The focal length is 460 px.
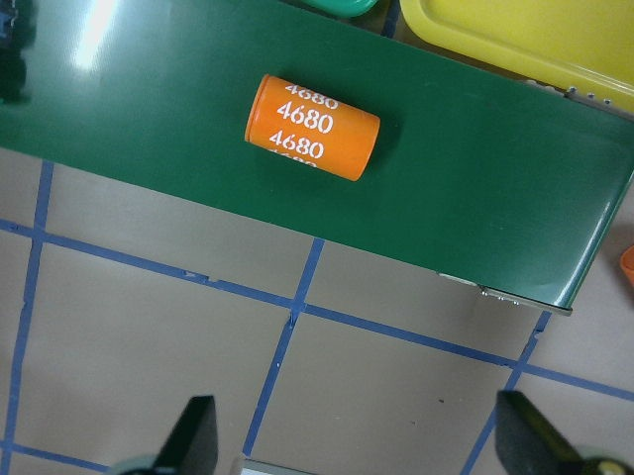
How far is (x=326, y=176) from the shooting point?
13.37 inches

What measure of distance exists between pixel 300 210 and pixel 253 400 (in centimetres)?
23.7

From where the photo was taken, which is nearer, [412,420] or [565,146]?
[565,146]

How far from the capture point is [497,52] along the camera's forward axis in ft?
1.16

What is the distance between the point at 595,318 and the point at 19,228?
55.6 centimetres

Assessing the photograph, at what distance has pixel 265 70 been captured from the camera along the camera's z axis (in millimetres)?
318

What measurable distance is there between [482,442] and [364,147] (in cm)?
37.7

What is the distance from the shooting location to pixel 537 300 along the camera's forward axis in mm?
371

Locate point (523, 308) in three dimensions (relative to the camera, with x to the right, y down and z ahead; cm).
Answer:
(20.1, 7.0, 45.3)

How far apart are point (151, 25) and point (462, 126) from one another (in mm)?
225

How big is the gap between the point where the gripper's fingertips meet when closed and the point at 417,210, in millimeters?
213

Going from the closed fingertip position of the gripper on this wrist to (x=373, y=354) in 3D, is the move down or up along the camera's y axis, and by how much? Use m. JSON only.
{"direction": "down", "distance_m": 0.061}

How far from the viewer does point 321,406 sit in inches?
18.95

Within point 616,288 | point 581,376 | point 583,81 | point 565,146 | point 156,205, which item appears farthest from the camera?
point 581,376

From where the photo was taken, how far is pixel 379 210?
0.35 meters

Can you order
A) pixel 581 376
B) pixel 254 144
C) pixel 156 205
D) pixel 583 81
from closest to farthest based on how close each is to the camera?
pixel 254 144 < pixel 583 81 < pixel 156 205 < pixel 581 376

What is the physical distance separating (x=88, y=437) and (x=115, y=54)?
1.297 ft

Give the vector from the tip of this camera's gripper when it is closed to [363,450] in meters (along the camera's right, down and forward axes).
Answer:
(0.036, 0.174, 0.340)

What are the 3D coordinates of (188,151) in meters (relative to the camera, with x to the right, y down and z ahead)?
(-0.094, -0.062, 0.331)

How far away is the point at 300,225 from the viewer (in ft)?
1.14

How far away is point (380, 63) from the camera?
0.32 m

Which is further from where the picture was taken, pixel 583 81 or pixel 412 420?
pixel 412 420

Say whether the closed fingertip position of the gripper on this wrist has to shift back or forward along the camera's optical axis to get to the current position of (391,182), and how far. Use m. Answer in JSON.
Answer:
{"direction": "forward", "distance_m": 0.181}

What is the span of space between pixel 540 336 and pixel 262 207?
12.41 inches

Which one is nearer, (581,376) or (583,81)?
(583,81)

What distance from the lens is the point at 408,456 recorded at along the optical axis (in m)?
0.51

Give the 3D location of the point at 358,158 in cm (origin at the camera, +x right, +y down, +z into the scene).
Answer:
(2.6, -5.2, 30.5)
